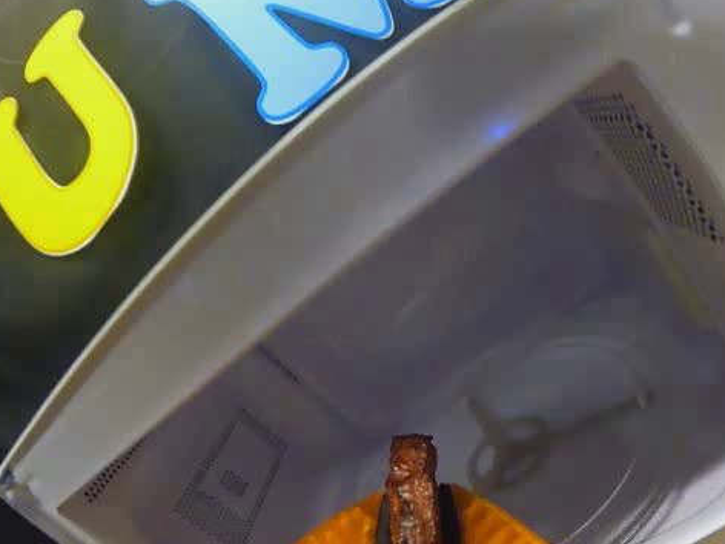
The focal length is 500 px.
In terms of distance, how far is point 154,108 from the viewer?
517mm

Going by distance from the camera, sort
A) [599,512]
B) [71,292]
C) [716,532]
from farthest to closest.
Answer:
[71,292] > [599,512] > [716,532]

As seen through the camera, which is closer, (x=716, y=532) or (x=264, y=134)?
(x=716, y=532)

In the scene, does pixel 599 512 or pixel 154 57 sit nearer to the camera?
pixel 599 512

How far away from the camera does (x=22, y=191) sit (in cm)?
56.5

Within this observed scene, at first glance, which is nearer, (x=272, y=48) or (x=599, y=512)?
(x=599, y=512)

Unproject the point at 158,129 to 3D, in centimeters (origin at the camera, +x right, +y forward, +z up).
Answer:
(-23.5, 52.2, 18.6)

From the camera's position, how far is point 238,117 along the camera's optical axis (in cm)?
50.6

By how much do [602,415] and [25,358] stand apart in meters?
0.723

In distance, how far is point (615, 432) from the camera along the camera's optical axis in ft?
0.653

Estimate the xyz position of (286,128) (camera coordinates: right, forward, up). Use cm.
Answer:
(-8.2, 50.2, 17.1)

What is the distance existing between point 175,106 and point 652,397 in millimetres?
544

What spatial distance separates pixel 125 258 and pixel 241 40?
0.315m

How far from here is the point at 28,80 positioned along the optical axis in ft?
1.762

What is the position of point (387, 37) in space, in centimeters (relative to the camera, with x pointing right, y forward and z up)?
(2.0, 46.6, 27.7)

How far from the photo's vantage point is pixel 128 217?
0.549 metres

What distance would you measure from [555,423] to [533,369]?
56 millimetres

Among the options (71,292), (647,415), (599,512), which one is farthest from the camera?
(71,292)

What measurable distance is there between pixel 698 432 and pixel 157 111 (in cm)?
58.8

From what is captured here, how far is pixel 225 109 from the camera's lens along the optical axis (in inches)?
19.94

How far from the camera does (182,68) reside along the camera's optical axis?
0.501 m

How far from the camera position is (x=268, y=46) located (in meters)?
0.484

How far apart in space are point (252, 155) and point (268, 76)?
0.328 ft
